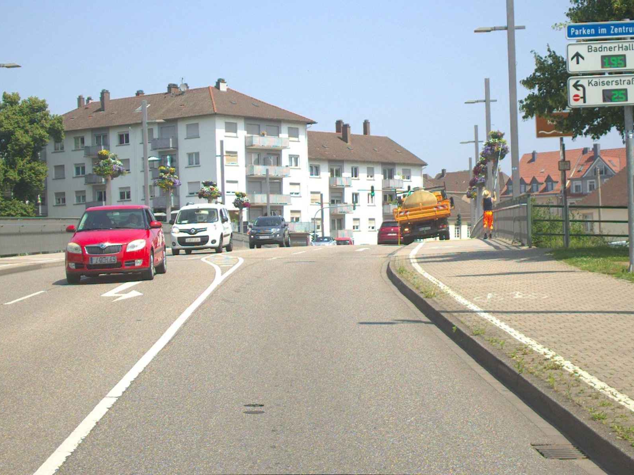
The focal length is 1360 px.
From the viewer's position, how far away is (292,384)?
11680mm

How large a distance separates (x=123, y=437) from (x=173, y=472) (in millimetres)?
1192

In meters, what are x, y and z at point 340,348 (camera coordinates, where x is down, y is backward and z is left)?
(1.17, -14.47, -0.25)

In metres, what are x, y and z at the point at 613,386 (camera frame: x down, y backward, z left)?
(1.14, -10.44, -2.28)

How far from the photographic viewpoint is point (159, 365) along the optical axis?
513 inches

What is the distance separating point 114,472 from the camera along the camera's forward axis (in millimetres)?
7908

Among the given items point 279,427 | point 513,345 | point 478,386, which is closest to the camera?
point 279,427

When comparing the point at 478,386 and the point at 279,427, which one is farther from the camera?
the point at 478,386

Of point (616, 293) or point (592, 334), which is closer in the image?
point (592, 334)

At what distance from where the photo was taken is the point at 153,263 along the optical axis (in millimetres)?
25945

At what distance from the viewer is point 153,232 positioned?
26350 mm

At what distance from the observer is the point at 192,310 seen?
1891cm

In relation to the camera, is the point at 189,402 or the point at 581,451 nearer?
the point at 581,451

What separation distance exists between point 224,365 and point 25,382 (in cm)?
204

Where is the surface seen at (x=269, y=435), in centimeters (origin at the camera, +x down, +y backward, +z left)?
(133, -916, 32)

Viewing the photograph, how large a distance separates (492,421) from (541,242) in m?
22.7

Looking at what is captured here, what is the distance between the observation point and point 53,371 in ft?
41.3

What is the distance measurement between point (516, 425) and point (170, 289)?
13858 millimetres

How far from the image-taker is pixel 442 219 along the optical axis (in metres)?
58.7

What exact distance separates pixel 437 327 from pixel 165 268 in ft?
34.1

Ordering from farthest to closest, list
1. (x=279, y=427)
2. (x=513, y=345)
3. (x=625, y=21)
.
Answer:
1. (x=625, y=21)
2. (x=513, y=345)
3. (x=279, y=427)

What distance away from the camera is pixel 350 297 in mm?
21486

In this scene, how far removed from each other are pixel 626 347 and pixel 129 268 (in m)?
14.6
